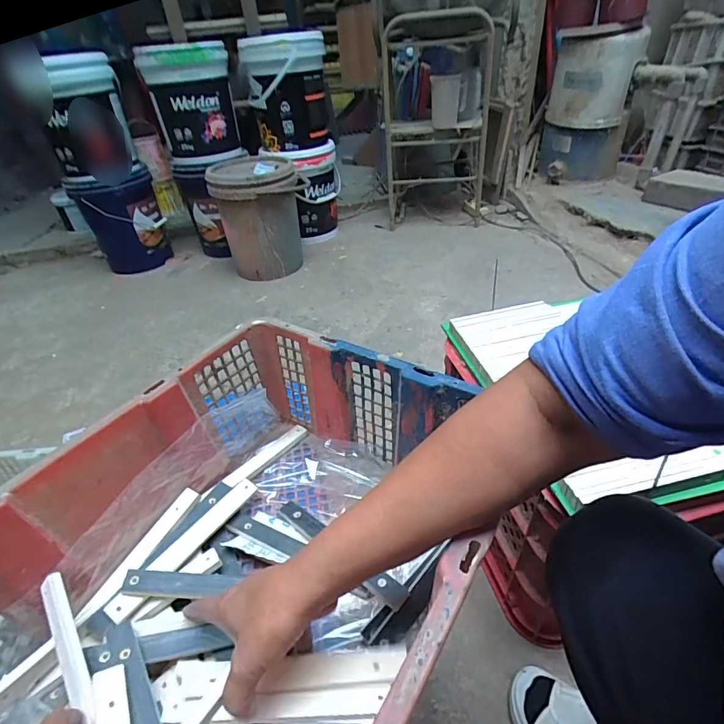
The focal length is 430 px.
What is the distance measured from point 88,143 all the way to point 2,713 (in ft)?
5.174

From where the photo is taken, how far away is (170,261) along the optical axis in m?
1.725

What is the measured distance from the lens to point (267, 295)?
57.40 inches

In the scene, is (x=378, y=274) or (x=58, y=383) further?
(x=378, y=274)

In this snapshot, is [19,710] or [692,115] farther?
[692,115]

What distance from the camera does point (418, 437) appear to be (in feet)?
1.485

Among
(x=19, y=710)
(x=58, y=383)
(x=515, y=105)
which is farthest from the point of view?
(x=515, y=105)

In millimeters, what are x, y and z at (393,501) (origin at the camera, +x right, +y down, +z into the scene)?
(20, 89, 273)

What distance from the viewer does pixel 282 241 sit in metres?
1.537

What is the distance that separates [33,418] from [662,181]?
7.728 feet

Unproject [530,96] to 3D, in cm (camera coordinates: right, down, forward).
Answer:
(87.9, -139.0, 223.8)

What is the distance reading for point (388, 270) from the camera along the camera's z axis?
1.588 m

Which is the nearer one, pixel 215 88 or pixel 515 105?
pixel 215 88

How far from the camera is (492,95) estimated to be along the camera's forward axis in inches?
78.99

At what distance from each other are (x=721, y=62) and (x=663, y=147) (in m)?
0.543

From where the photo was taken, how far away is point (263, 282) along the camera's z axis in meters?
1.524

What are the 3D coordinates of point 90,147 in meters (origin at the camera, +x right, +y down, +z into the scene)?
(-0.895, -0.708, 1.412)

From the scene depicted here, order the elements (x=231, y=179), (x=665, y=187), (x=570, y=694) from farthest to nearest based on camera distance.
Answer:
1. (x=665, y=187)
2. (x=231, y=179)
3. (x=570, y=694)

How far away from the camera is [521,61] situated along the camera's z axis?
87.11 inches

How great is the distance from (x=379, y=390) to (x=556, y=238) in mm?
1544

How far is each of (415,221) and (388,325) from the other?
2.849 ft

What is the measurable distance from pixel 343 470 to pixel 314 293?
3.391 ft

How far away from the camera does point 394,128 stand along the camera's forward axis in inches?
64.18
